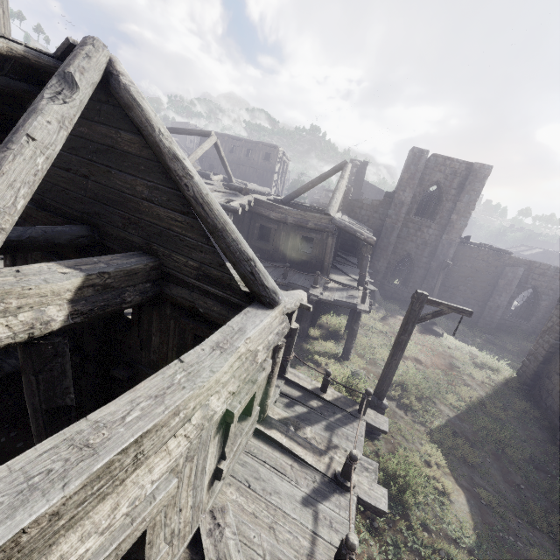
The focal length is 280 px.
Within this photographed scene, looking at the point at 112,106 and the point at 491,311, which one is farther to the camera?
the point at 491,311

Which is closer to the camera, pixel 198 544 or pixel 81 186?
pixel 198 544

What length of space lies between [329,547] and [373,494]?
1.48m

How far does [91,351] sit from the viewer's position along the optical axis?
6629 millimetres

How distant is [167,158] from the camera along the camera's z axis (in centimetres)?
466

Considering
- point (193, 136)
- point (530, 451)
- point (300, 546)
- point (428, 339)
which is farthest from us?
point (193, 136)

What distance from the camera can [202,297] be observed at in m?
5.21

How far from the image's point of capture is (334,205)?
14750mm

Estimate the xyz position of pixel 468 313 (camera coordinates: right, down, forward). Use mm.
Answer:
(5085, 908, 7551)

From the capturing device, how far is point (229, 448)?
4.37 m

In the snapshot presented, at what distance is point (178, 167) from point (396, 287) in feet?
77.7

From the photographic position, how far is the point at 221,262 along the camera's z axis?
4840 millimetres

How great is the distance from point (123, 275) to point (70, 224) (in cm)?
238

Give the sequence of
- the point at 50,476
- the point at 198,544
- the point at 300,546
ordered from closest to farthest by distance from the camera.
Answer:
1. the point at 50,476
2. the point at 198,544
3. the point at 300,546

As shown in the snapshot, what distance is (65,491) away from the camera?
1570 mm

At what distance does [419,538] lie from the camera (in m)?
6.13

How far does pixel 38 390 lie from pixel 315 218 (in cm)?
1270

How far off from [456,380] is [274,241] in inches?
455

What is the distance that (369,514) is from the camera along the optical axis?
21.2 ft

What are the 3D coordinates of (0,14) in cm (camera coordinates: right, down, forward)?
(-862, -819, 863)

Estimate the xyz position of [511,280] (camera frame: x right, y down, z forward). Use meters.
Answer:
(18.58, 0.04, 22.48)

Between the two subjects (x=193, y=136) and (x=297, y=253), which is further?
(x=193, y=136)

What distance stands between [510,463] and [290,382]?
8967 millimetres
